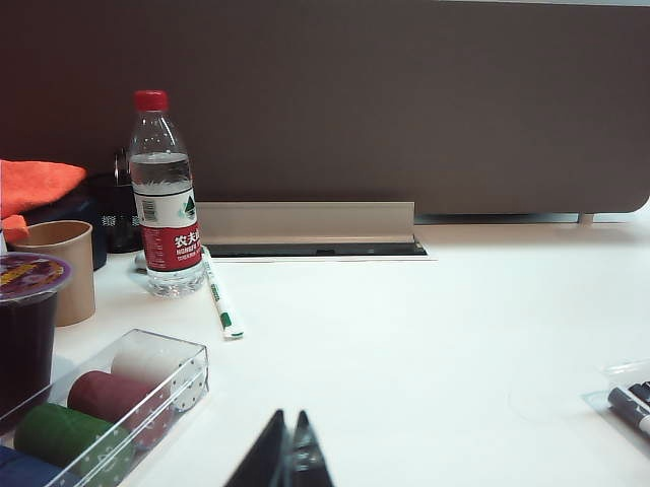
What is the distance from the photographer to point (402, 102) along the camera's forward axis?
0.691 m

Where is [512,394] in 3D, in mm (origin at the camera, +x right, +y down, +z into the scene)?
(150, 125, 388)

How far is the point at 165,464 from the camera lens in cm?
31.6

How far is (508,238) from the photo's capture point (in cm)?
73.8

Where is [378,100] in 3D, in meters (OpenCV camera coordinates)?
(0.067, -0.215, 0.687)

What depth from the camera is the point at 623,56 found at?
0.676 m

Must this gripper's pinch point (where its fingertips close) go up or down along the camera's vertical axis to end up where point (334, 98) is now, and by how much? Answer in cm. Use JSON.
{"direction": "up", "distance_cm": 25.4}

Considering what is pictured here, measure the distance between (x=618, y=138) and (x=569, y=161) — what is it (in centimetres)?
8.0

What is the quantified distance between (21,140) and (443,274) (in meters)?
0.646

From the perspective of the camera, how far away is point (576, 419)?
36.1cm

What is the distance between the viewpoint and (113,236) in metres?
0.675

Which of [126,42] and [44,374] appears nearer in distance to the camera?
[44,374]

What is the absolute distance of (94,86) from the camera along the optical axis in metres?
0.661

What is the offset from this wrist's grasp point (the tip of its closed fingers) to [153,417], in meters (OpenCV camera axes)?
(-0.117, 0.084, 0.231)

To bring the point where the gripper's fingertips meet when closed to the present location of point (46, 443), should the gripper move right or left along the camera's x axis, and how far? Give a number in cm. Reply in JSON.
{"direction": "left", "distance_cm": 16.8}

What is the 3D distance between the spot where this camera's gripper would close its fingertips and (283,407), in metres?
0.292

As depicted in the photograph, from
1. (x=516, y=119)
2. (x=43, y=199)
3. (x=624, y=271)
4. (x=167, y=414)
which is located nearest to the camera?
(x=167, y=414)

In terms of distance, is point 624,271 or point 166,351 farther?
point 624,271

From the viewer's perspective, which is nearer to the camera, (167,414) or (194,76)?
(167,414)

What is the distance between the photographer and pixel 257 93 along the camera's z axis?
0.675m

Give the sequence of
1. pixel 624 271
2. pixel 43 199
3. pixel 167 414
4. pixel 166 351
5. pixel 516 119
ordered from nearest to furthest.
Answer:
pixel 167 414, pixel 166 351, pixel 43 199, pixel 624 271, pixel 516 119

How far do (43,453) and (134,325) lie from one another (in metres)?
0.210

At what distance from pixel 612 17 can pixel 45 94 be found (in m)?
0.814

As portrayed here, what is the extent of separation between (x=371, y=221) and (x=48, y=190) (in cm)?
44.9

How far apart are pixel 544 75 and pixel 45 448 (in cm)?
73.4

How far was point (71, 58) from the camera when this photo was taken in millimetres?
644

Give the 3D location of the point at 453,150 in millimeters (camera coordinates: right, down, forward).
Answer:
(189, -149, 730)
